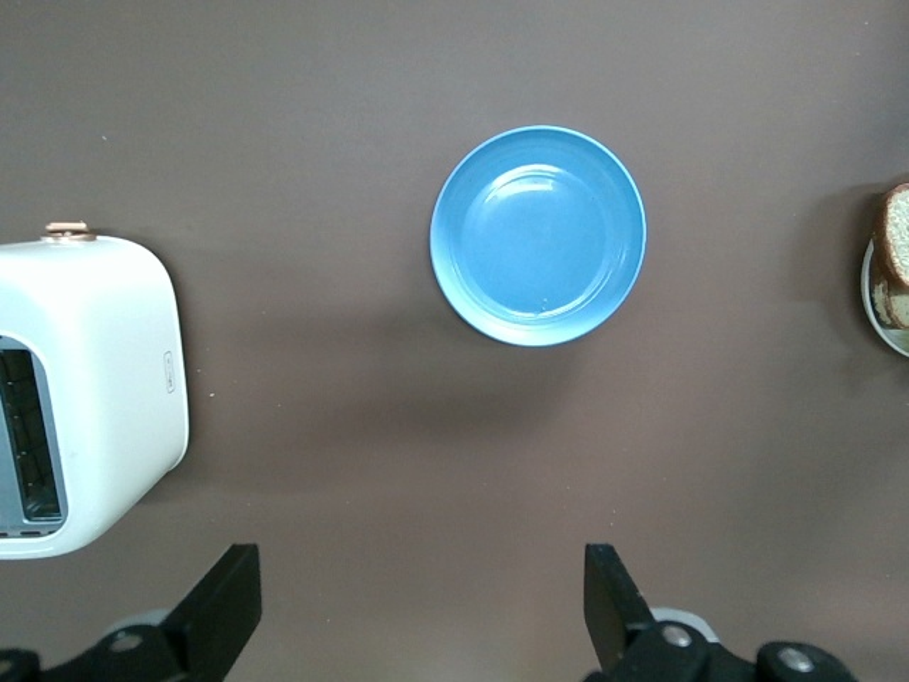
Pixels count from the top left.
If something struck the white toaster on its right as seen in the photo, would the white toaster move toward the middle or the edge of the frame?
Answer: the edge
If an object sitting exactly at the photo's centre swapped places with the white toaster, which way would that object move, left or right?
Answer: left
